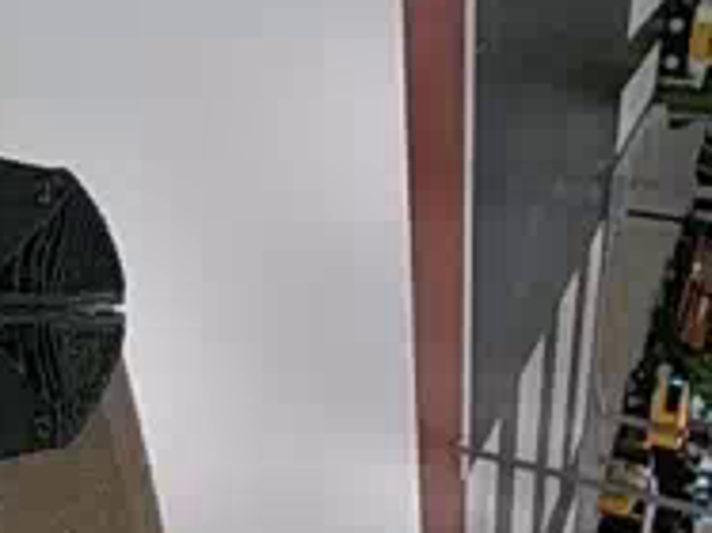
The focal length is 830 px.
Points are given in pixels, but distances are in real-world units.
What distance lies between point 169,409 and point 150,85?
0.572 feet

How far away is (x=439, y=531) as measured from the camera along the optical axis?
13.376ft

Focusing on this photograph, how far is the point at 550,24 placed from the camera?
14.037 feet

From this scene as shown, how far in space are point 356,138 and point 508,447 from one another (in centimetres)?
464.9

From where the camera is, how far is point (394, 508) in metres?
0.793

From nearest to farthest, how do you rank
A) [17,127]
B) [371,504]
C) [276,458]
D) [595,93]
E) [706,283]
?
[17,127]
[276,458]
[371,504]
[595,93]
[706,283]

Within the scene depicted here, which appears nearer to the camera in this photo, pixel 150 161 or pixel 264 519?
pixel 150 161

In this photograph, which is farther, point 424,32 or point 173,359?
point 424,32

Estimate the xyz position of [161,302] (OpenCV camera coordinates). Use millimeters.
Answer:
(-101, 19, 438)

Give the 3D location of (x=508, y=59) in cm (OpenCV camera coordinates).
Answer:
(69.4, -93.8, 375.3)

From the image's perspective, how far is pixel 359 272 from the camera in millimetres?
643

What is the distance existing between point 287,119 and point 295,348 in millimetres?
157

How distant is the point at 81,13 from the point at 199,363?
203mm

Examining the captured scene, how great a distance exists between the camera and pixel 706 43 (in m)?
8.254

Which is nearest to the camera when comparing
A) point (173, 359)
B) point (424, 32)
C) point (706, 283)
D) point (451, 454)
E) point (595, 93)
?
point (173, 359)

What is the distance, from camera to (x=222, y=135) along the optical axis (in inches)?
18.15

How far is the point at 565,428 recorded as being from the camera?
6660mm

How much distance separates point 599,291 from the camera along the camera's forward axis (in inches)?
279.28

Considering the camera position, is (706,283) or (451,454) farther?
(706,283)

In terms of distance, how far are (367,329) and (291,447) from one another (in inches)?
4.92

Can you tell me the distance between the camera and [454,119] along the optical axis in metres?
3.261

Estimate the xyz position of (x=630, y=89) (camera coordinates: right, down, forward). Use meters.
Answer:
(2.348, -1.511, 7.001)

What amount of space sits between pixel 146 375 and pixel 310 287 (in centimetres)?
16.8
